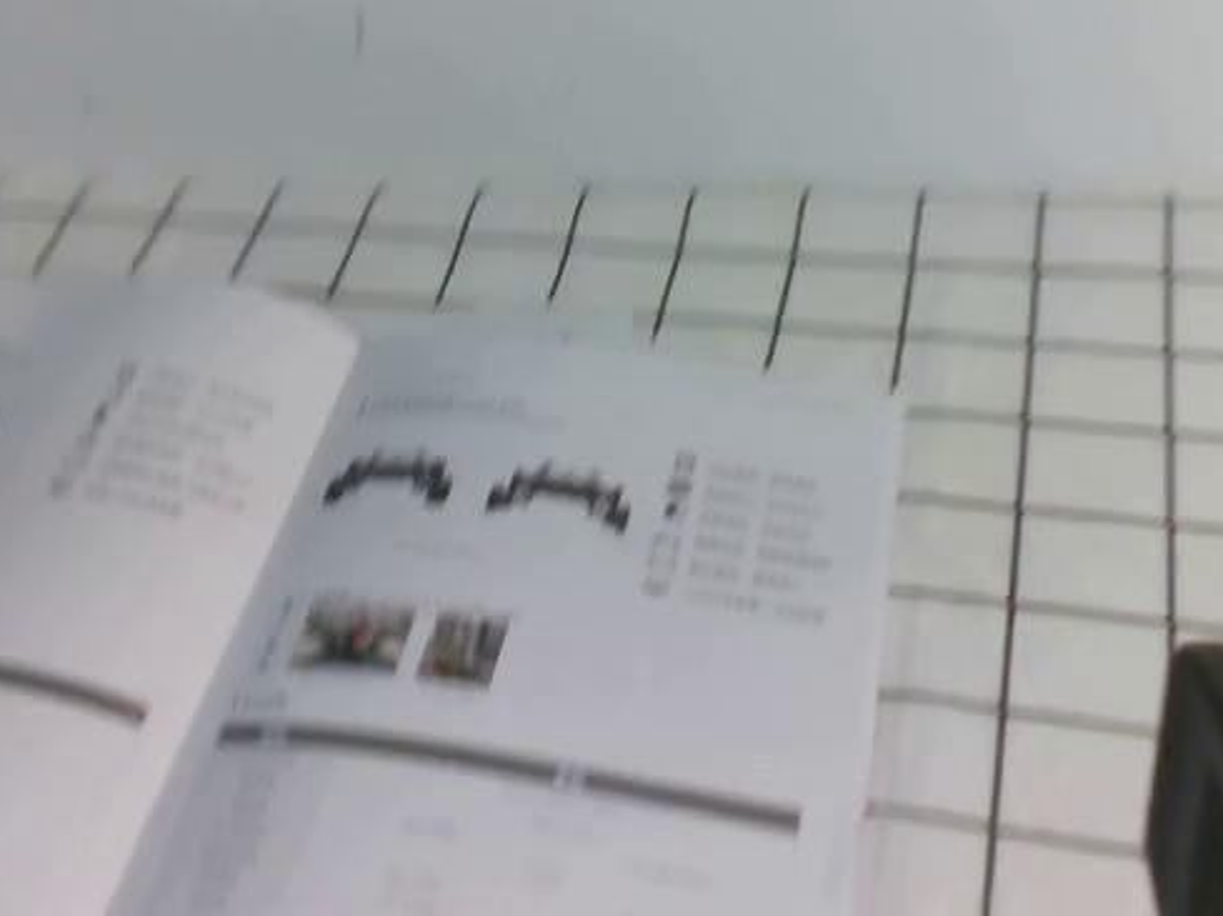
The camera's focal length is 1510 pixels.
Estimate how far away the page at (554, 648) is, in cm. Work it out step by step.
Actual span: about 20.5 cm
Opposite edges: (246, 622), (873, 676)
Span in pixels = sqrt((873 - 246)^2 + (676 - 622)^2) = 629 px
Distance from the camera = focal length * actual span / span in pixels = 1510 * 20.5 / 629 = 49.2 cm
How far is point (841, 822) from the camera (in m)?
0.44
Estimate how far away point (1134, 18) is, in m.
0.54
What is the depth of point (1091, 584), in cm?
49.0
